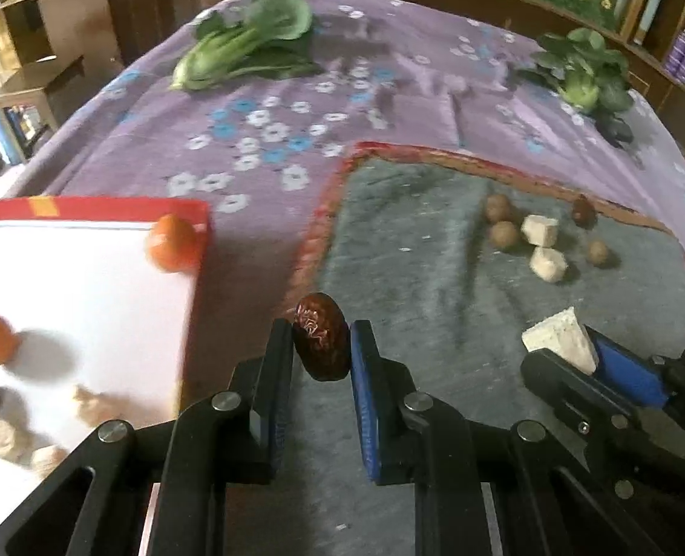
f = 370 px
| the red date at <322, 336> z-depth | 0.119 m |
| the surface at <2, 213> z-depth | 0.200 m |
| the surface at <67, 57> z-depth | 0.948 m |
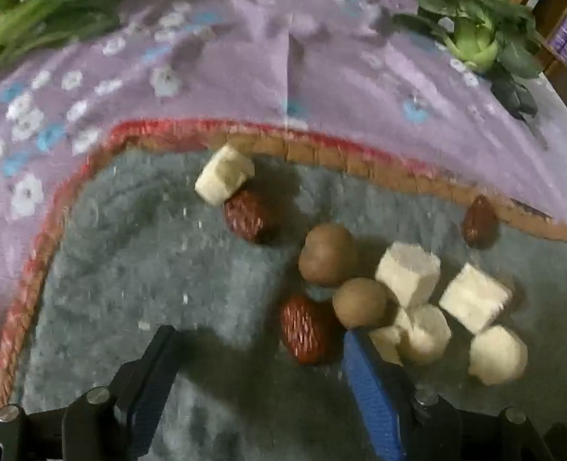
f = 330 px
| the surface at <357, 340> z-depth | 0.102 m |
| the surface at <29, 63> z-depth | 0.184 m |
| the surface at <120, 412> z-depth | 0.062 m |
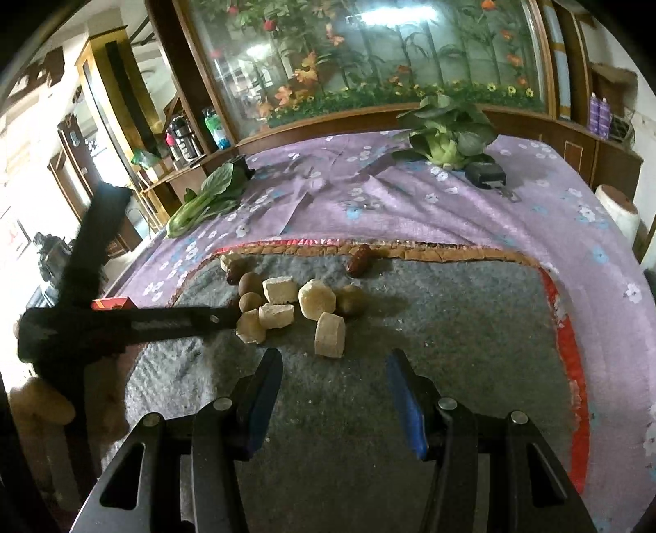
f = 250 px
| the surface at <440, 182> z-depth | 0.306 m |
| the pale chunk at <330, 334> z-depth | 0.157 m |
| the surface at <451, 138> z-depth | 0.281 m |
